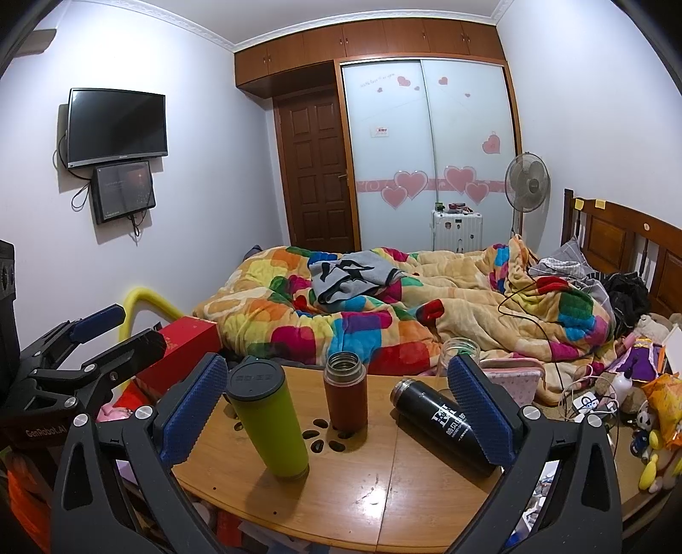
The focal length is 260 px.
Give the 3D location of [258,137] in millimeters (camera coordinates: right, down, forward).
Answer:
(-852, -1627, 2539)

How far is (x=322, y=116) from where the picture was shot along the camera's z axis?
8.333 feet

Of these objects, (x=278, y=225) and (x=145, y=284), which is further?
(x=278, y=225)

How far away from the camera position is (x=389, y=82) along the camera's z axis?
5.781ft

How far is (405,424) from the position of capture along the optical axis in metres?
0.370

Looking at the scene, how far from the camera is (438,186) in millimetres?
2044

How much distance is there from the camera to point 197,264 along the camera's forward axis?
1.757 metres

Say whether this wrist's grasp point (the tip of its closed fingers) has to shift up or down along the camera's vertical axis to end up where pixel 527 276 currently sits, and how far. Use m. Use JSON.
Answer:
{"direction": "up", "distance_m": 0.057}

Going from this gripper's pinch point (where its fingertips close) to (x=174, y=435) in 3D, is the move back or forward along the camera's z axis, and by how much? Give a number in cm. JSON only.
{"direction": "back", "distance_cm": 6.3}

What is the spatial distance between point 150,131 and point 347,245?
7.899ft

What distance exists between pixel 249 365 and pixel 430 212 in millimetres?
2217

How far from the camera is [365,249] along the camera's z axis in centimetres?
244.7

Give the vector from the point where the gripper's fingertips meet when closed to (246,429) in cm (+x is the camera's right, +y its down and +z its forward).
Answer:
(-9.9, 12.6, 11.8)

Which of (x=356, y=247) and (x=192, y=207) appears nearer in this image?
(x=192, y=207)

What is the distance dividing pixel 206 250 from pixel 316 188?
1.563 meters

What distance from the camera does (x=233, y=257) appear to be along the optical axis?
7.275 ft

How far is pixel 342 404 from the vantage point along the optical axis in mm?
344

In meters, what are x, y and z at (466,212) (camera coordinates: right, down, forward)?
(0.967, -0.520, 1.713)

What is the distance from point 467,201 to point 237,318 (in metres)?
2.085

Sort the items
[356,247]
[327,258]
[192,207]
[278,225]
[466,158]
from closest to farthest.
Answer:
[327,258] < [192,207] < [466,158] < [356,247] < [278,225]

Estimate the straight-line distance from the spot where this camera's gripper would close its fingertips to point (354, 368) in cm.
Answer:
22.2

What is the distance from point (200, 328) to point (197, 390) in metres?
0.730

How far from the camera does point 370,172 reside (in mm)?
2156

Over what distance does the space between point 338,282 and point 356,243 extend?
4.972 feet

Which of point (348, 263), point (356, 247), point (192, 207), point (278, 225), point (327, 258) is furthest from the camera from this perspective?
point (278, 225)

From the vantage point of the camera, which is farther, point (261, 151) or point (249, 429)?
point (261, 151)

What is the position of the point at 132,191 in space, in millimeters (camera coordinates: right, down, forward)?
(-1116, -501, 1070)
